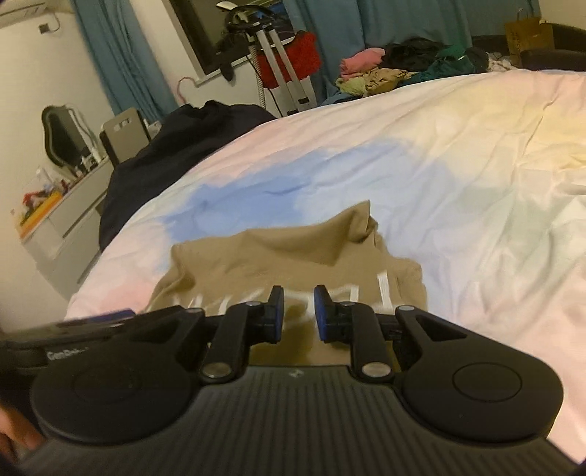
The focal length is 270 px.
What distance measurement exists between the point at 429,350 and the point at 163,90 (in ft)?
7.04

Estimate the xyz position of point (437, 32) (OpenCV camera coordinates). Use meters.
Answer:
(0.798, -1.128, 1.096)

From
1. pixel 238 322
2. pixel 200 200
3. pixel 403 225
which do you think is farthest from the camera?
pixel 200 200

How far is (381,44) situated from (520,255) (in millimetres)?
1456

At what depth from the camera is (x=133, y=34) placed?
4.301 ft

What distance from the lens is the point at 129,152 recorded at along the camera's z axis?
3.821 feet

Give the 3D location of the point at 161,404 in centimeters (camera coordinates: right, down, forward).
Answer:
(-2.9, 3.8, 4.4)

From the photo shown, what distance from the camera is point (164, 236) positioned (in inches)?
15.83

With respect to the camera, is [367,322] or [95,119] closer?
[367,322]

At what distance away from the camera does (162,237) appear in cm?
40.4

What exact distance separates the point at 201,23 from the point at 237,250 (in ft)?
6.53

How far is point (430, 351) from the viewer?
60 millimetres

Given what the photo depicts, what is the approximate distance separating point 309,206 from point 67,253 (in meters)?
1.18

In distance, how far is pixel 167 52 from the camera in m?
1.47

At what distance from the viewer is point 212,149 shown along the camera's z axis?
584 mm

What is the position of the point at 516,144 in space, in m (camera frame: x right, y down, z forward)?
(0.288, -0.112, 0.261)

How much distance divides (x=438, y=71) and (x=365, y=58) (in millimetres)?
395

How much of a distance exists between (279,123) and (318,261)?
0.47m

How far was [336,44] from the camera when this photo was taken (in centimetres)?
118.6

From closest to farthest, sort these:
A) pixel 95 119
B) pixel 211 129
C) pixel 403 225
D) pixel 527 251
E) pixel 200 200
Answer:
pixel 527 251 < pixel 403 225 < pixel 200 200 < pixel 211 129 < pixel 95 119

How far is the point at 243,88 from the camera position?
163.1 cm

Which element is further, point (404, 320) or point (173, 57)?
point (173, 57)

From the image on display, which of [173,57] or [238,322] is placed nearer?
[238,322]
